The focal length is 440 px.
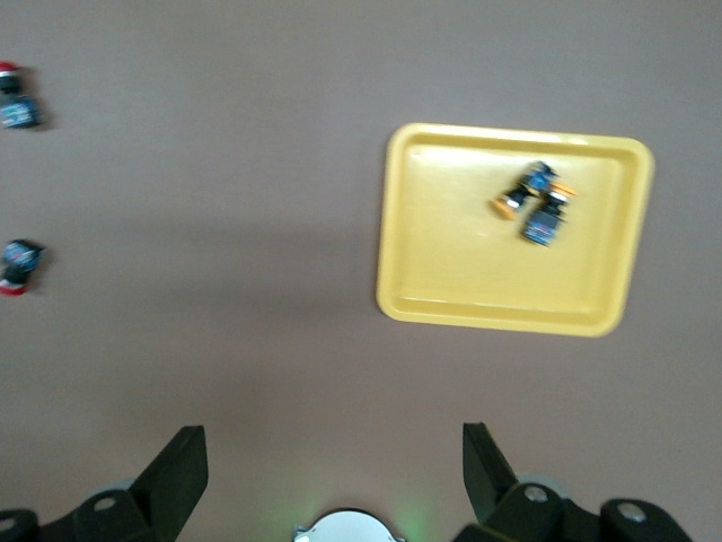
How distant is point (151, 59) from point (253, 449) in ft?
1.94

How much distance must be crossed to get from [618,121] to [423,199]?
0.27 meters

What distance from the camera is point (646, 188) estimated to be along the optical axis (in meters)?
0.58

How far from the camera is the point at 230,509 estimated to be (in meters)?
0.73

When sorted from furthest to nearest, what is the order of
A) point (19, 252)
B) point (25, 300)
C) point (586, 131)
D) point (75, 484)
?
point (75, 484)
point (25, 300)
point (19, 252)
point (586, 131)

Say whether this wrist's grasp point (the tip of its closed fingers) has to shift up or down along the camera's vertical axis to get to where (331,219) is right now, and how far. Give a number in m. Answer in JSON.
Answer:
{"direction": "up", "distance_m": 0.134}

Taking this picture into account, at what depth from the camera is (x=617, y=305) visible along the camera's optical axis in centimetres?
59.9

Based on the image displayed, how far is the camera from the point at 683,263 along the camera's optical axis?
599 mm

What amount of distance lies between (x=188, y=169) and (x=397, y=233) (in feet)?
0.99

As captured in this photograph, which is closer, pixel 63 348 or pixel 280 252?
pixel 280 252

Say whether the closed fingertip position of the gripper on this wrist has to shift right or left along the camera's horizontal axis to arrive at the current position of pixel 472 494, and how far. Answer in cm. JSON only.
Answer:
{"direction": "right", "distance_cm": 4.5}

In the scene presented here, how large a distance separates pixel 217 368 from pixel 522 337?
1.517 feet

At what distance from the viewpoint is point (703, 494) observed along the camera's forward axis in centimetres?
67.7

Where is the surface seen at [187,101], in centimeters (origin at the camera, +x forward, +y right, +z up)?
(58.3, -23.6, 23.1)

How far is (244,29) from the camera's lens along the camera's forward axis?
560mm

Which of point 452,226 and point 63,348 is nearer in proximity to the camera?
point 452,226

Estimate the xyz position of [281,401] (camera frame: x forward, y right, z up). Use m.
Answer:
(0.678, -0.128, -0.200)

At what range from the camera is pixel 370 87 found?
0.57m

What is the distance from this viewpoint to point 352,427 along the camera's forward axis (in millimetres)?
682

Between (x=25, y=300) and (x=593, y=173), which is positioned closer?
(x=593, y=173)

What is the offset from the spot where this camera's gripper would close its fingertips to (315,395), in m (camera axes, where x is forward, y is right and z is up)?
(0.509, -0.064, -0.130)

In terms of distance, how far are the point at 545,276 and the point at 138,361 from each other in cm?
62.5

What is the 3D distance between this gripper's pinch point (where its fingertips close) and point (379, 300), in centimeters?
44.9

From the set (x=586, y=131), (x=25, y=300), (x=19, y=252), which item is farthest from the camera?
(x=25, y=300)

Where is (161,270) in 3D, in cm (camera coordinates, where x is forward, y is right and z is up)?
(64.0, -29.7, 0.4)

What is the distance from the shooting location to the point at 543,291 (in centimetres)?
61.9

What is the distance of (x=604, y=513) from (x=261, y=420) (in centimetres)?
65.4
